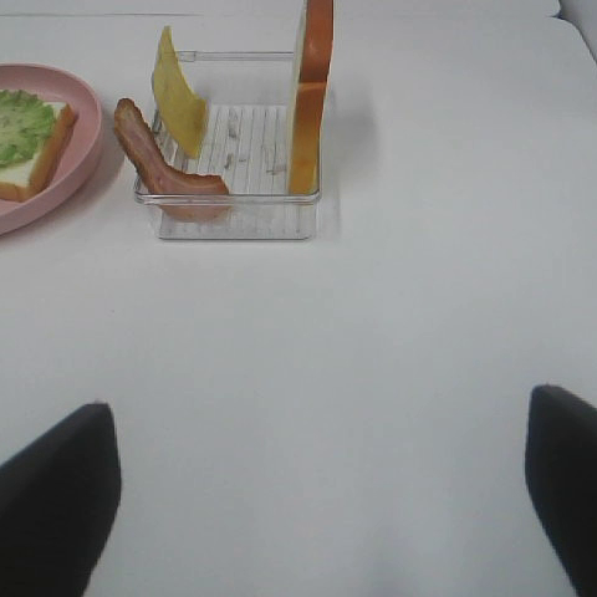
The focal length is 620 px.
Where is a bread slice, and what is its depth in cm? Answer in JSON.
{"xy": [315, 36], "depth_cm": 40.8}
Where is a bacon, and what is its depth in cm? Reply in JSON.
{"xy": [159, 177], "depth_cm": 45.3}
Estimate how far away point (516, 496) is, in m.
0.35
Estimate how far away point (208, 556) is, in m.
0.33
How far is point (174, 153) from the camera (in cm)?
52.3
